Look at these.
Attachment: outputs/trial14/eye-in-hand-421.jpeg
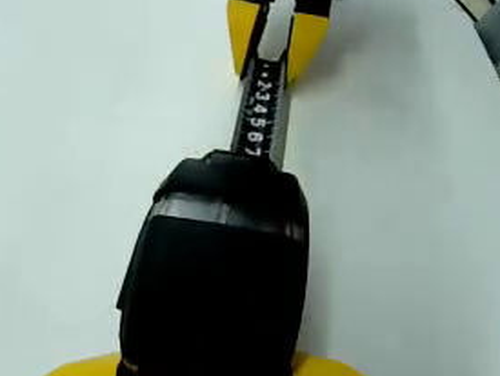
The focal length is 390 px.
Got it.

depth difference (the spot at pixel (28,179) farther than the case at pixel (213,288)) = 11.3 cm
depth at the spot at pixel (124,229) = 18.0 cm
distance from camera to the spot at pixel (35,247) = 17.0 cm
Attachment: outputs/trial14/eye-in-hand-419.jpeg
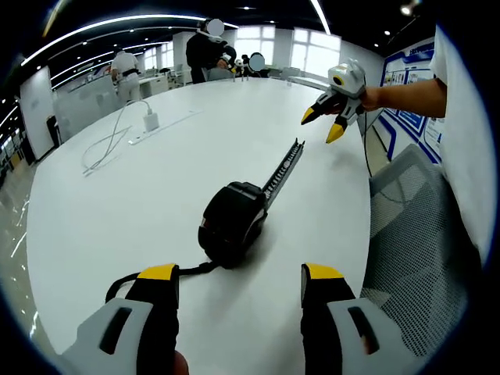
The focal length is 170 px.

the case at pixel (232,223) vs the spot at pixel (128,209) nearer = the case at pixel (232,223)
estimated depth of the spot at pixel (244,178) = 29.8 cm
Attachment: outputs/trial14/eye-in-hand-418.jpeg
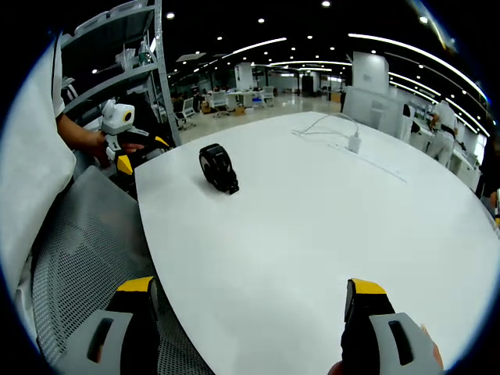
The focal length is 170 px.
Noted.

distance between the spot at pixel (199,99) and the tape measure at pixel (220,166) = 539.8 cm
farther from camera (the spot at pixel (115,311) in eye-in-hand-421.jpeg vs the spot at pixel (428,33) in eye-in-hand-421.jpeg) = the spot at pixel (428,33) in eye-in-hand-421.jpeg
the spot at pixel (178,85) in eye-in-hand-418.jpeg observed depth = 415.1 cm
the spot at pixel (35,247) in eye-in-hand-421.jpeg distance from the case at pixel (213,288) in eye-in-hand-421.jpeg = 13.5 cm
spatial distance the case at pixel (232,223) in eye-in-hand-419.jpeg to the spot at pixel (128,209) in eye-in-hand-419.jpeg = 20.4 cm
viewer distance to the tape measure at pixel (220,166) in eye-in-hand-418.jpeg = 30.6 cm
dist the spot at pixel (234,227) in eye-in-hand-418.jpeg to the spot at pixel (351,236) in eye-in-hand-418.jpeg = 18.6 cm
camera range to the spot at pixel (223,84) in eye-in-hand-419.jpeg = 106.1 cm
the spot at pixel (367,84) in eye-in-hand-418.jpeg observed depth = 263.8 cm
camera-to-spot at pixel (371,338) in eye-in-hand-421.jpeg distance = 15.8 cm
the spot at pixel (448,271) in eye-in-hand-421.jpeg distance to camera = 17.8 cm
